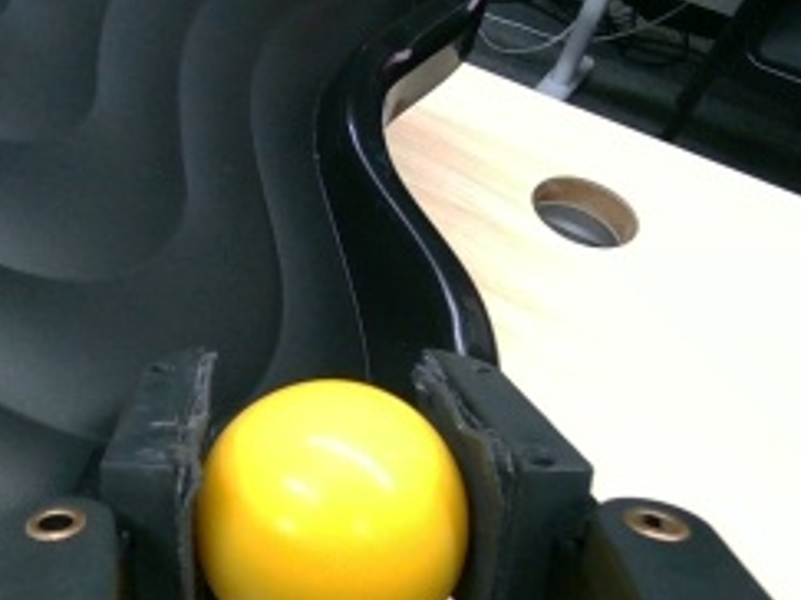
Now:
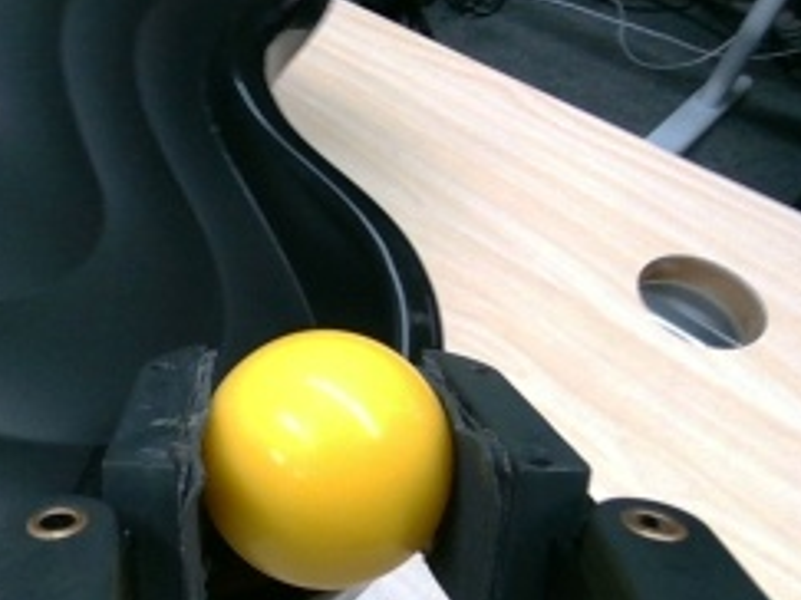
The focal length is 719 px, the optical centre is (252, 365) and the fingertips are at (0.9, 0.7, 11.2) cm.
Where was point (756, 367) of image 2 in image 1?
[636, 263]
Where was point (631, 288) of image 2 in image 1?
[526, 205]
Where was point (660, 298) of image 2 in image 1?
[551, 214]
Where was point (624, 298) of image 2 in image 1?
[521, 214]
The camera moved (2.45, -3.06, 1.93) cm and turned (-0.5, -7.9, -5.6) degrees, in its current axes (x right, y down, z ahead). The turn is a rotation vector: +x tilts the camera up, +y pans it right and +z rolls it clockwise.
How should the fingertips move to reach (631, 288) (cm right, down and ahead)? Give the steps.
Same point in image 1: (526, 205)
Lens distortion: small
With the camera's turn undone = (526, 205) rotated by (0.5, 7.9, 5.6) degrees = (663, 222)
Disparity in y = 222 − 288 = -66 px
Pixels from centre = 222 − 365 = -143 px
Depth = (focal length × move down − pixels from centre × move ahead) / disparity = (719 × (-3.06) − (-143) × 1.93) / (-66) = (-2200.14 − (-275.99)) / (-66) = -1924.15 / (-66) = 29.2 cm
Right of the camera = (x − centre x) × depth / focal length = (631 − 252) × 29.2 / 719 = 15.4 cm
Down from the camera = (y − centre y) × depth / focal length = (288 − 365) × 29.2 / 719 = -3.1 cm
From the fingertips = (right, down, depth) − fingertips = (15.4, -3.1, 29.2) − (0.9, 0.7, 11.2) = (14.5, -3.8, 18.0) cm
Would closing now pinch that exact spot? no
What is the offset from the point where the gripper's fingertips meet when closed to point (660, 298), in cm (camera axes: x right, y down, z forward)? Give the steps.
Same point in image 1: (551, 214)
Lens distortion: small
With the camera's turn undone = (551, 214) rotated by (0.5, 7.9, 5.6) degrees = (691, 233)
Disparity in y = 233 − 298 = -65 px
Pixels from centre = 233 − 365 = -132 px
Depth = (focal length × move down − pixels from centre × move ahead) / disparity = (719 × (-3.06) − (-132) × 1.93) / (-65) = (-2200.14 − (-254.76)) / (-65) = -1945.38 / (-65) = 29.9 cm
Right of the camera ≈ 17.2 cm
Down from the camera ≈ -2.8 cm
From the fingertips = (right, down, depth) − fingertips = (17.2, -2.8, 29.9) − (0.9, 0.7, 11.2) = (16.3, -3.5, 18.7) cm
Would closing now pinch that exact spot? no
